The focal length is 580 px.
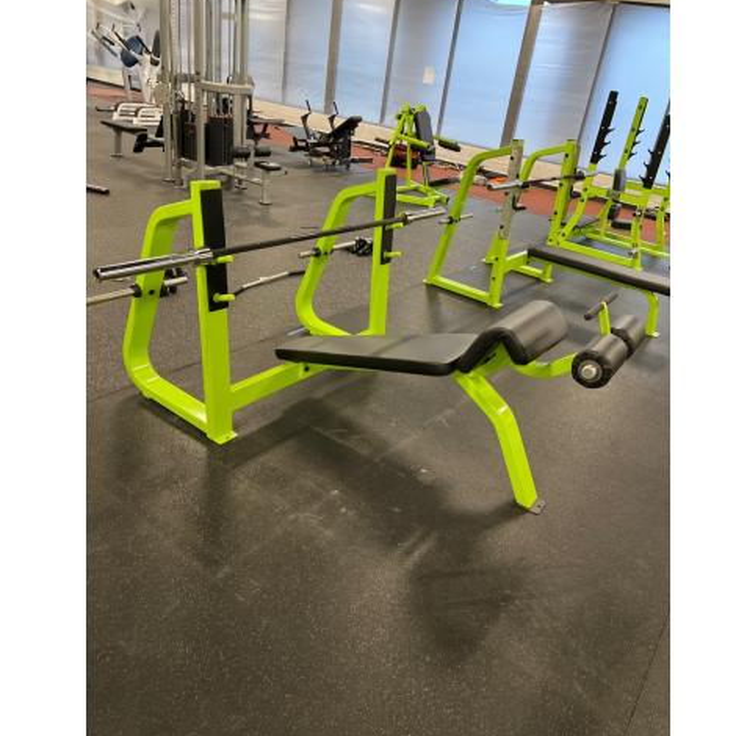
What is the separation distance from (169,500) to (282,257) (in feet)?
7.96

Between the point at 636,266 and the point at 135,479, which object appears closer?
the point at 135,479

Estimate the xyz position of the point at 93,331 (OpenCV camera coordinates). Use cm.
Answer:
(-126, -17, 267)

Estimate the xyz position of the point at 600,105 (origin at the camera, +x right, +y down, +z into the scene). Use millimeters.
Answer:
(2854, -3219, 6977)

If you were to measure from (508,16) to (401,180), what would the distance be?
8.81 ft

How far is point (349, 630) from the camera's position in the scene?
1449 mm

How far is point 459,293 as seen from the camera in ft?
12.0

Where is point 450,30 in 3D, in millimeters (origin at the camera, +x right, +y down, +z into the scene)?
(1109, -4551, 7688)

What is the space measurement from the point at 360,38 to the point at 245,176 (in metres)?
4.32

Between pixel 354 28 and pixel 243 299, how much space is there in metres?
7.08

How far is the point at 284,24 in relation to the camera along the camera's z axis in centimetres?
937

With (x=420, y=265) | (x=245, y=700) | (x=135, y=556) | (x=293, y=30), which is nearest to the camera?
(x=245, y=700)

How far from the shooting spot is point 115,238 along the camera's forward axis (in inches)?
154

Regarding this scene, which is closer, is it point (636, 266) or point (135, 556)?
point (135, 556)

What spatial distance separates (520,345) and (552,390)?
1.06 m

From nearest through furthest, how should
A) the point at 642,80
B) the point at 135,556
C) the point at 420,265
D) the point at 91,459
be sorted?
the point at 135,556, the point at 91,459, the point at 420,265, the point at 642,80

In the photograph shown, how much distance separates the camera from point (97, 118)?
8.15m

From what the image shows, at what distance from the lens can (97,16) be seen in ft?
34.3

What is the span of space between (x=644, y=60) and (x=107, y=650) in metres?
7.69

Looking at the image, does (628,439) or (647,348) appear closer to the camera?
(628,439)

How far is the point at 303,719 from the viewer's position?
1.25 m

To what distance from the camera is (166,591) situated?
151cm

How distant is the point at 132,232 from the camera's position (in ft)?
13.3
